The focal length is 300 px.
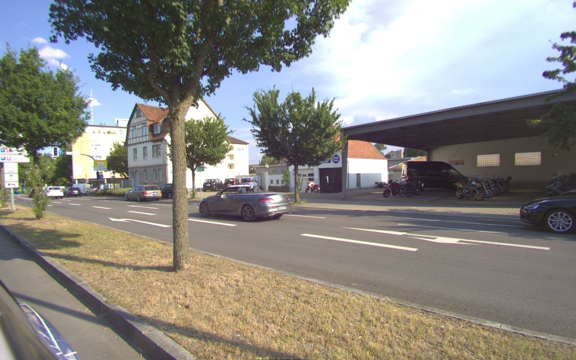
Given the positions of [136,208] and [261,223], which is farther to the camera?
[136,208]

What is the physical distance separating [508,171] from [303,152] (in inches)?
969

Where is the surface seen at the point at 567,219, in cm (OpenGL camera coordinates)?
(752, -105, -793)

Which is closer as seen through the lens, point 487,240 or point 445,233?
point 487,240

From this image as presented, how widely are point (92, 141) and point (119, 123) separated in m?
10.4

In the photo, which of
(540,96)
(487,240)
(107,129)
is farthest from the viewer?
(107,129)

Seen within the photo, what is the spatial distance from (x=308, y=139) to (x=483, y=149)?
77.8ft

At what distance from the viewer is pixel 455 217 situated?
11.7m

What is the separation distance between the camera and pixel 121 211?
57.0 ft

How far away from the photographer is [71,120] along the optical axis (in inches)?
451

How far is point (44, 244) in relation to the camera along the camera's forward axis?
268 inches

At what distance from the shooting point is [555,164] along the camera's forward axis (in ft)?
90.9

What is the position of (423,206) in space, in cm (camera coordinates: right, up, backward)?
(722, -140, -1548)

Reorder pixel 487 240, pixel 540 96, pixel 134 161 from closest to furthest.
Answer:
1. pixel 487 240
2. pixel 540 96
3. pixel 134 161

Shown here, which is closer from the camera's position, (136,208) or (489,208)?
(489,208)

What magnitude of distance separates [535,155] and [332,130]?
23778mm

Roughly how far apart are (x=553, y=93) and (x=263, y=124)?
581 inches

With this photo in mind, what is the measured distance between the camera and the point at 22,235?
27.2ft

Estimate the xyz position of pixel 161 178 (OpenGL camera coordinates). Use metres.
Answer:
(-14.90, 0.05, -36.63)

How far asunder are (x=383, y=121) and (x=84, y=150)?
69.0 meters

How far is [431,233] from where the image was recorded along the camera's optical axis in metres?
8.24

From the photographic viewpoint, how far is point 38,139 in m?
10.4

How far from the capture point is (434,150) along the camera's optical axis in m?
35.3
